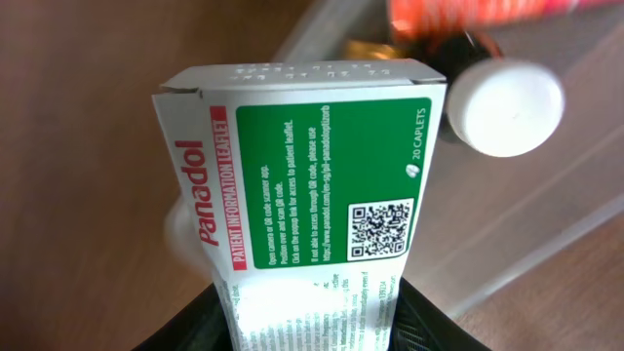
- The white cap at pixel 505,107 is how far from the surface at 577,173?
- around 16.8 centimetres
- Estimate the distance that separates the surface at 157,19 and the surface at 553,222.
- around 31.5 centimetres
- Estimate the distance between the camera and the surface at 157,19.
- around 21.8 centimetres
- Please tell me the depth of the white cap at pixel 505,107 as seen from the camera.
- around 9.4 centimetres
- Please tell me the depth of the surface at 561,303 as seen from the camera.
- around 24.7 centimetres
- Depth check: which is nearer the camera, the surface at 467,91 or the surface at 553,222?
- the surface at 467,91
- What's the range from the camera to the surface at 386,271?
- around 7.3 centimetres
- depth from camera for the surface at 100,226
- around 29.3 centimetres
